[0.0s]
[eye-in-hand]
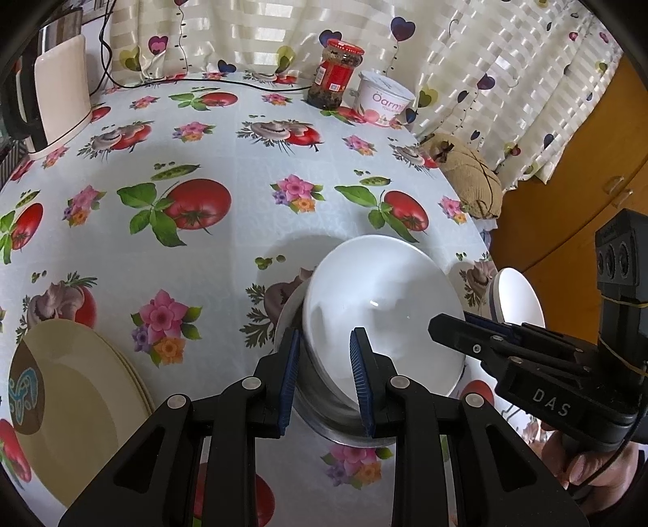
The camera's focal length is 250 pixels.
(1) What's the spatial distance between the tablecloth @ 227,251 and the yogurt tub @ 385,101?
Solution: That's roughly 38.4 centimeters.
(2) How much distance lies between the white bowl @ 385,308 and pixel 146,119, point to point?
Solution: That's roughly 40.5 centimeters.
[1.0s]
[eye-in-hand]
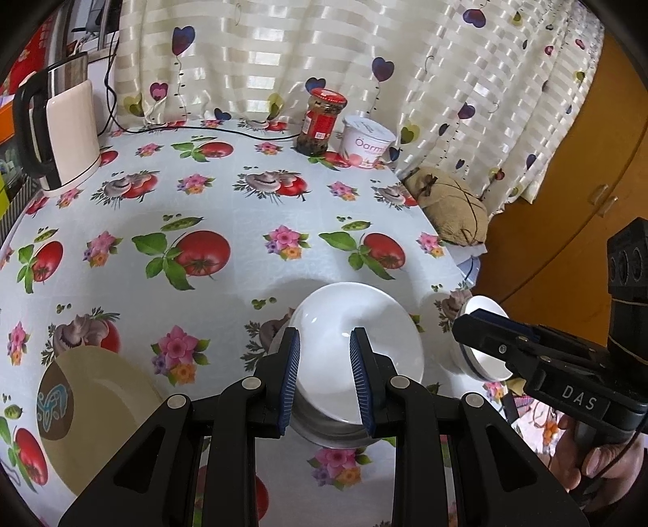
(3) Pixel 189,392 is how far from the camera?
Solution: I'd say 17.6 centimeters.
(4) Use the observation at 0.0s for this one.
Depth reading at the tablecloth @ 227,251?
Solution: About 19.7 centimeters.
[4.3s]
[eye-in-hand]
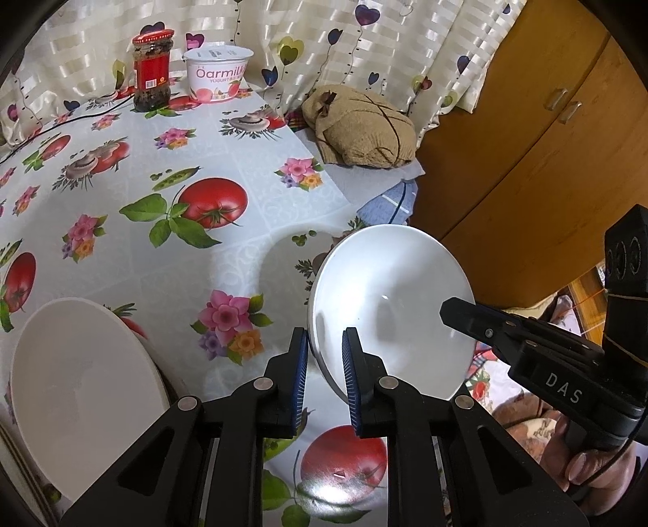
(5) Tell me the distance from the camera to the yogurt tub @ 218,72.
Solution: About 25.7 centimeters from the camera.
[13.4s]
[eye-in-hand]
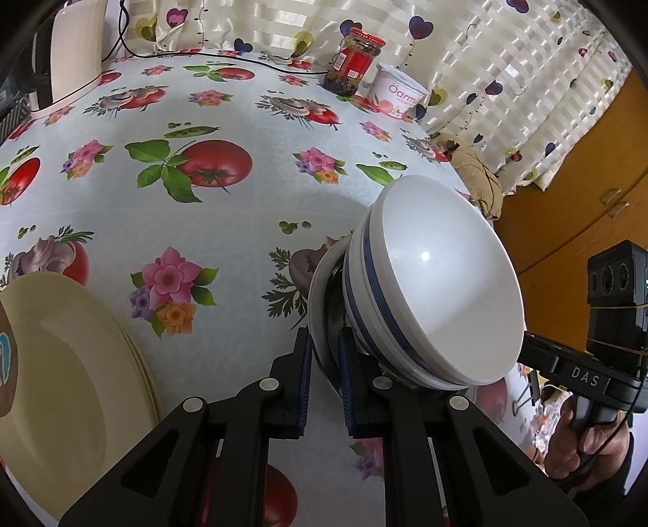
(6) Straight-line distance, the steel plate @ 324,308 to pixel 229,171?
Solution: approx 14.7 centimeters
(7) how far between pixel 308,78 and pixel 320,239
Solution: Close to 37.9 centimeters.
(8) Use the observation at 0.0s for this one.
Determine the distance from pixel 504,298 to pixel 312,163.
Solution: Looks like 27.9 centimeters.
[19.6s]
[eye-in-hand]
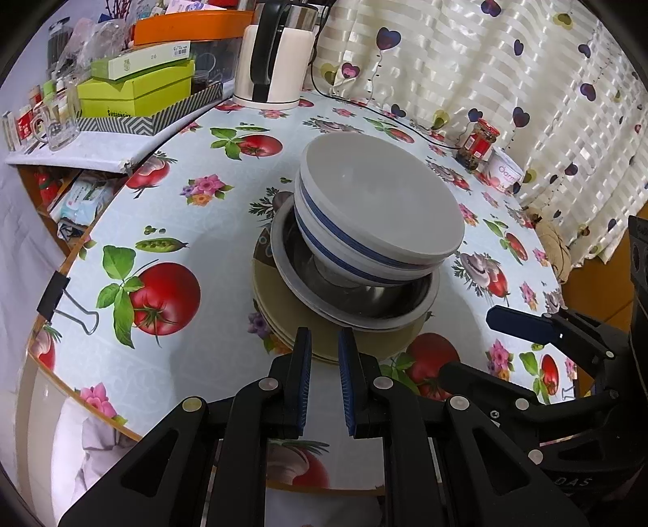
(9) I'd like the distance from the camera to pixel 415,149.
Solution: It's roughly 46.4 centimeters from the lens.
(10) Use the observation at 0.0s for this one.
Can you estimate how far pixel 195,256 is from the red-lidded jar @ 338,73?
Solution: Just about 36.7 centimeters.
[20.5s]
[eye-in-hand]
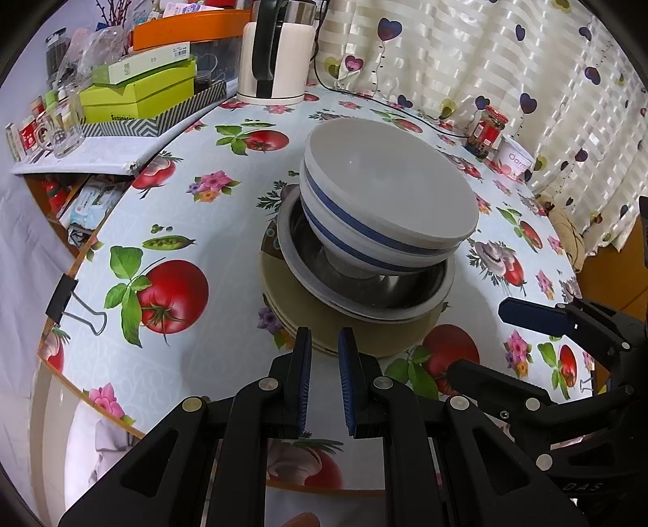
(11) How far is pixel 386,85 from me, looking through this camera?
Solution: 50.2 centimeters from the camera.
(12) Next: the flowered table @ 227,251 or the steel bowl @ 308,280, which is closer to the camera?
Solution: The steel bowl is in front.
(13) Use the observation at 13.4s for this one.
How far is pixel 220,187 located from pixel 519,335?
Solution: Close to 22.8 centimeters.
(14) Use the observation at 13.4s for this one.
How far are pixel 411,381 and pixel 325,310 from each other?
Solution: Best guess: 5.3 centimeters.
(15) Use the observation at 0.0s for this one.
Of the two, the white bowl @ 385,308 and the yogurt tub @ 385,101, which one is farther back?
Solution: the yogurt tub
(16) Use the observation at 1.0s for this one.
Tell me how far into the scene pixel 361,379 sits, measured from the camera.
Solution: About 8.7 centimeters.
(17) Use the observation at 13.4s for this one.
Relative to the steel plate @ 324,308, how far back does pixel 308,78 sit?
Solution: by 24.5 centimeters
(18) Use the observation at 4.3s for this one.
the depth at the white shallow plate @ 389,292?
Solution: The white shallow plate @ 389,292 sits about 17.9 centimeters away.
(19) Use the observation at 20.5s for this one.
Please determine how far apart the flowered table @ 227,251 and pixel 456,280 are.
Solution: About 22.8 centimeters, straight-line.
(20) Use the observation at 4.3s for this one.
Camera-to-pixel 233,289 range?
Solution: 18.3 centimeters, roughly.
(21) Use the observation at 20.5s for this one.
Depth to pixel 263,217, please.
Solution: I'd say 23.5 centimeters.
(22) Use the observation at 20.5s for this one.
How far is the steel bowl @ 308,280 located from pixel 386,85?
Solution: They're about 63.7 centimeters apart.
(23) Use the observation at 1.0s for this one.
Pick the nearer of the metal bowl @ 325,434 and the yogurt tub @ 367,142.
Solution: Should be the metal bowl.
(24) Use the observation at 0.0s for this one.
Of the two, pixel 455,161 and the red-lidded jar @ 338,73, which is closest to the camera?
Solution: I'd say the red-lidded jar @ 338,73.
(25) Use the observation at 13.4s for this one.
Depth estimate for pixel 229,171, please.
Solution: 18.9 centimeters.
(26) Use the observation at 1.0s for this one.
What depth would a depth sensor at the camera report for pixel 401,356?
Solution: Depth: 18.5 centimeters.
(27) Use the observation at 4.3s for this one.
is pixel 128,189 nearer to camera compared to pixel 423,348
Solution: No.
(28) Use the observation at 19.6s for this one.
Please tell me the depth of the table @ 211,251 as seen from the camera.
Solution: Estimated at 20.9 centimeters.
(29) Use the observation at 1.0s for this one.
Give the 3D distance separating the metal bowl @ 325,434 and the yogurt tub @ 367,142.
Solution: Estimated: 47.3 centimeters.
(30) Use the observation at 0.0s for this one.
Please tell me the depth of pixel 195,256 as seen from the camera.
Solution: That's 18.6 centimeters.
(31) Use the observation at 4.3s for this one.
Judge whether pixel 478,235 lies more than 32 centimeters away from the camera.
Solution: Yes.
